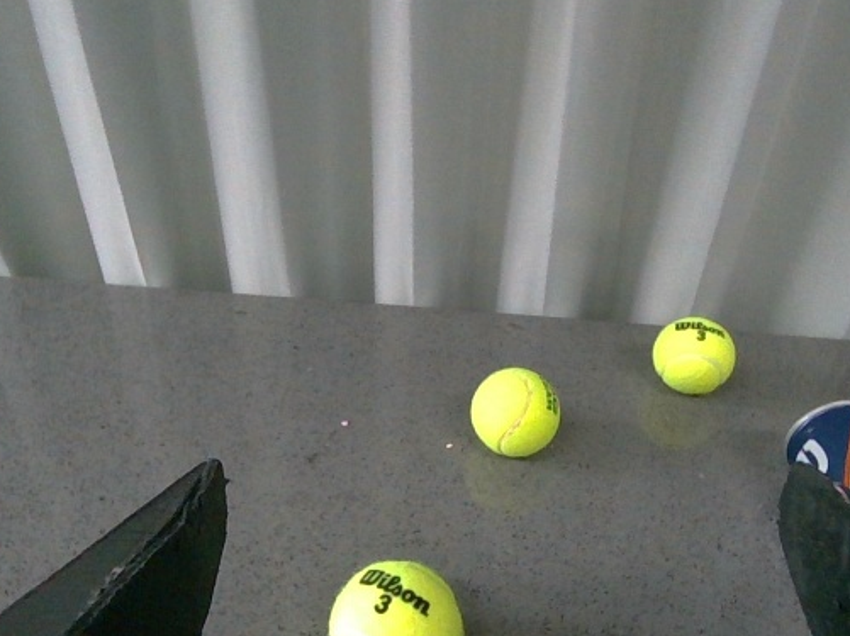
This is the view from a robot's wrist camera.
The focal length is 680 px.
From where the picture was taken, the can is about 16.2 inches away.
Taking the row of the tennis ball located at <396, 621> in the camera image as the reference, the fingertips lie above it.
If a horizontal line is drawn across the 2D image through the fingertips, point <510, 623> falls below it.
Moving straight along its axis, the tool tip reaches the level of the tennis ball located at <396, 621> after 5.5 inches.
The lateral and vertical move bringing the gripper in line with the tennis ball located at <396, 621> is 1.1 inches to the left and 8.3 inches down.
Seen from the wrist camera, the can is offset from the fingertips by 9.6 inches to the right.
